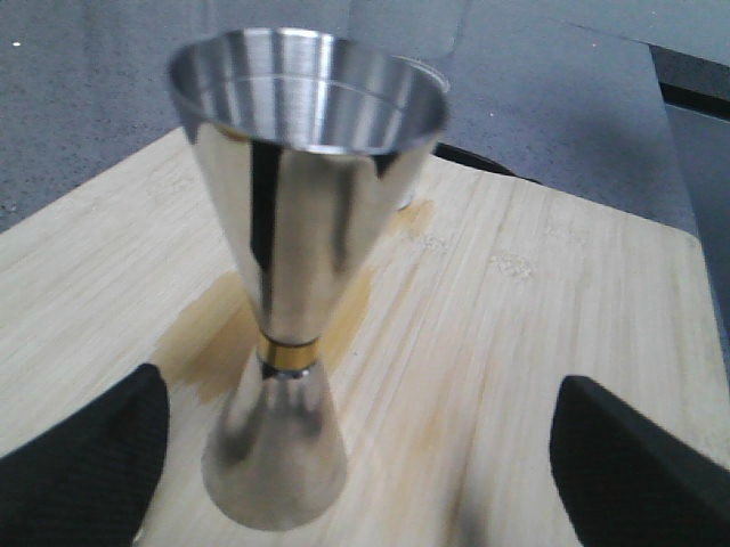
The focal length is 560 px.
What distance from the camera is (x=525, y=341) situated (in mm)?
221

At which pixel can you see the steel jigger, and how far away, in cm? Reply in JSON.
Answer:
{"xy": [300, 286], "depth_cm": 10.2}

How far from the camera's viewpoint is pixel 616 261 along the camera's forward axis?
10.78 inches

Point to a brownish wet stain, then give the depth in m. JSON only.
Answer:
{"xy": [210, 335], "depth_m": 0.197}

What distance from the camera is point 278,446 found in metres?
0.14

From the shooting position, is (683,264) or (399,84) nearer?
(399,84)

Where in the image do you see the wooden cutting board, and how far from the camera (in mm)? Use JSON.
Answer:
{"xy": [548, 331], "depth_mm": 227}

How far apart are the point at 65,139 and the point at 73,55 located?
117 millimetres

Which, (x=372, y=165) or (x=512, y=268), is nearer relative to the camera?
(x=372, y=165)

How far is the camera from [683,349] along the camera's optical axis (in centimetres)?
23.2

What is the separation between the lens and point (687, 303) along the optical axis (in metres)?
0.26

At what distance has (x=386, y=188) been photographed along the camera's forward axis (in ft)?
0.28

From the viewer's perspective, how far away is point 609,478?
3.47 inches

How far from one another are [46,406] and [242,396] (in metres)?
0.07

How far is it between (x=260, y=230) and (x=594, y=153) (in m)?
0.38

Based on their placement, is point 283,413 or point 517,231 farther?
point 517,231

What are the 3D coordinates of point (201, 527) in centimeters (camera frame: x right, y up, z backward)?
(-4.3, -7.2, -14.7)

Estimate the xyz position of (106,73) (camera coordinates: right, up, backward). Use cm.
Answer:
(-17.3, 11.8, -37.9)

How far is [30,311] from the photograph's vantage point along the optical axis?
0.19 m

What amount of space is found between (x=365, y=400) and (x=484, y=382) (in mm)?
45
